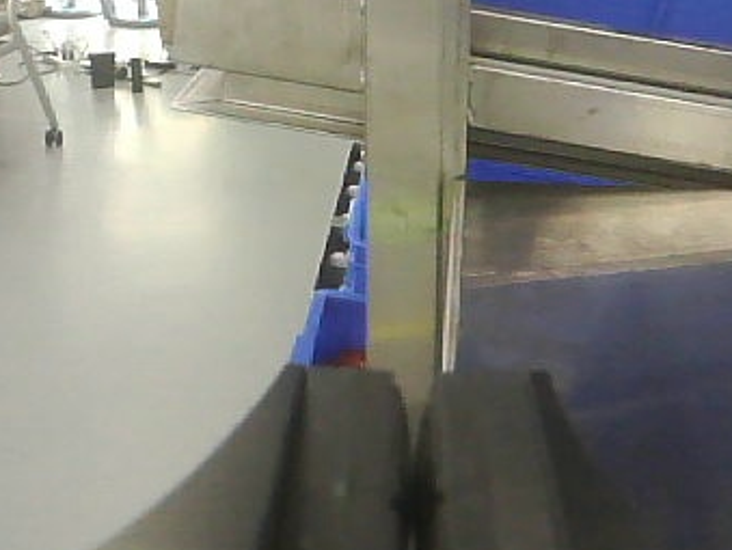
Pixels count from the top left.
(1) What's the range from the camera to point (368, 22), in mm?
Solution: In camera coordinates, point (368, 22) has a depth of 624 mm.
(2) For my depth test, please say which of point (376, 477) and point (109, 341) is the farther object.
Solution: From the camera's viewpoint, the farther of point (376, 477) and point (109, 341) is point (109, 341).
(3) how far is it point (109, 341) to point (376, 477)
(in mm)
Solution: The actual distance between point (109, 341) and point (376, 477) is close to 1897 mm.
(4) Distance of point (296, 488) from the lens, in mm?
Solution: Point (296, 488) appears at a camera distance of 95 mm.
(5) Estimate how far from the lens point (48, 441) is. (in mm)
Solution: The distance from the camera to point (48, 441) is 1651 mm.
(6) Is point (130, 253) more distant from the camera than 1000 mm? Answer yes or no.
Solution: yes
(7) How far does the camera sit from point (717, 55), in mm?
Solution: Point (717, 55) lies at roughly 688 mm from the camera.
